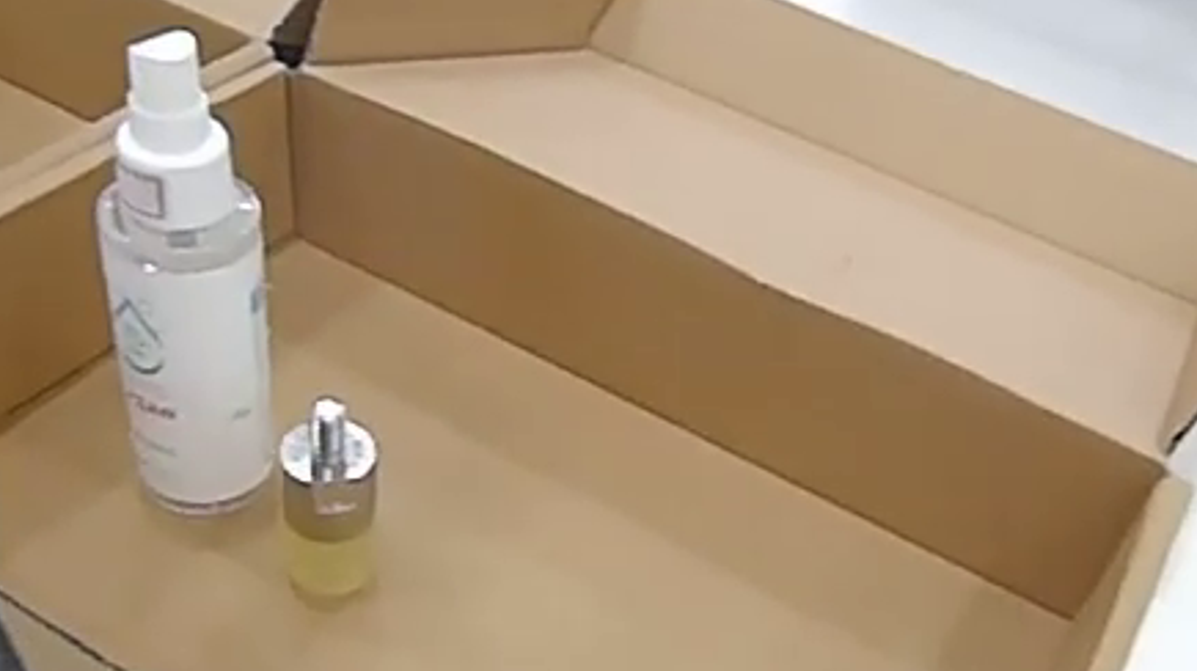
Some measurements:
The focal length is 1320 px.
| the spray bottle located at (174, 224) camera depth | 32.2 centimetres |
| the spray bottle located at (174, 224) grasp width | 3.9 centimetres |
